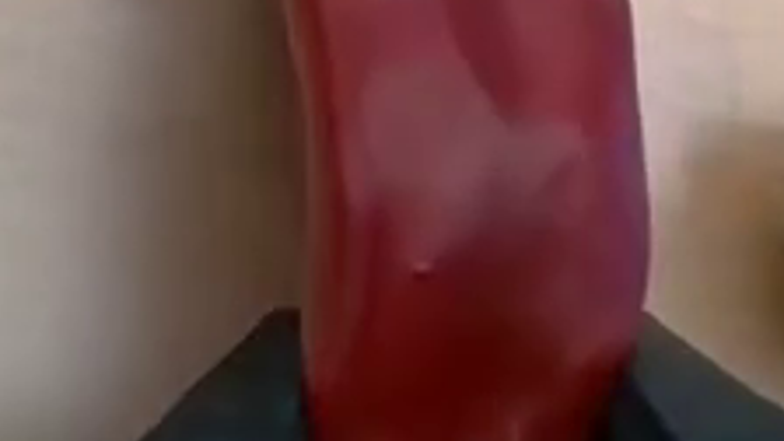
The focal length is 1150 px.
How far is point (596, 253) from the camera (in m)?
0.09
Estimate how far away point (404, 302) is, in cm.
8.2
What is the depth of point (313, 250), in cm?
8.6
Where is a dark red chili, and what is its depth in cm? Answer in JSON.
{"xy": [442, 222], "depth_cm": 8.4}
